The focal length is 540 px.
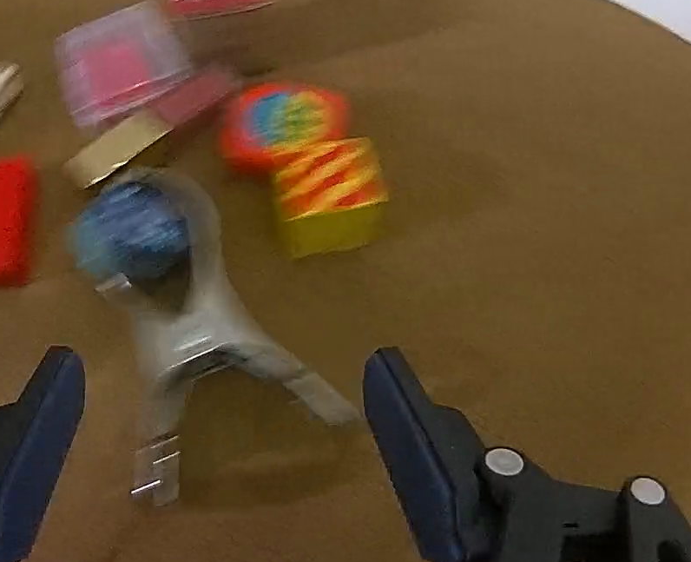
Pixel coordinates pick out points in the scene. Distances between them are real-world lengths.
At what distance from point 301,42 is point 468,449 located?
0.226 m

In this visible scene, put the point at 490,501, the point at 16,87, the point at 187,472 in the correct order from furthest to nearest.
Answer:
1. the point at 16,87
2. the point at 187,472
3. the point at 490,501

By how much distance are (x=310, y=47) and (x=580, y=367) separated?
194 millimetres

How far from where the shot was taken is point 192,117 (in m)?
0.211

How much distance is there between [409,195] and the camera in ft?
0.697

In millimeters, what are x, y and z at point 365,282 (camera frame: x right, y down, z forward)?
(7, 1, 195)

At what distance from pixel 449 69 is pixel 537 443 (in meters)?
0.177

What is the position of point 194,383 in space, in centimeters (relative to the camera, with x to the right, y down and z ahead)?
(-4.9, 3.5, 17.2)

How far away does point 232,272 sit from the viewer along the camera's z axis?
192 mm

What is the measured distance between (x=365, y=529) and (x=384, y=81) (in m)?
0.193

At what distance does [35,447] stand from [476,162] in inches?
7.82

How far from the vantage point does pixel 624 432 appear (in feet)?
0.571

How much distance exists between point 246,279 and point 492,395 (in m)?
0.098

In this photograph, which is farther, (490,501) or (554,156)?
(554,156)

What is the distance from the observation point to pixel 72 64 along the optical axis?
216 millimetres

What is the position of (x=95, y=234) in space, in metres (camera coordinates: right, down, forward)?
(-0.086, -0.015, 0.169)

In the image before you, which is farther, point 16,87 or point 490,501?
point 16,87

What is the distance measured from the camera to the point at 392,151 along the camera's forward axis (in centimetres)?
22.3

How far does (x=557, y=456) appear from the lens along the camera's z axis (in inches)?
6.66

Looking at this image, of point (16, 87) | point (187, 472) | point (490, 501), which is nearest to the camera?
point (490, 501)

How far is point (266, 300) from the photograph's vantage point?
0.619 feet

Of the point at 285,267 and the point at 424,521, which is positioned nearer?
the point at 424,521

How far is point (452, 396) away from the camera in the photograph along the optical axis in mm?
177
